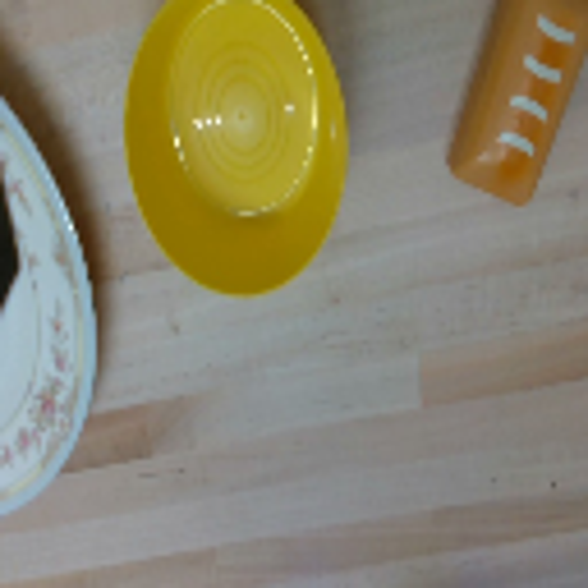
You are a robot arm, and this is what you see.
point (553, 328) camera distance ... 38.9 centimeters
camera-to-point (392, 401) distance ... 40.8 centimeters
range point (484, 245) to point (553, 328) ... 6.8 centimeters
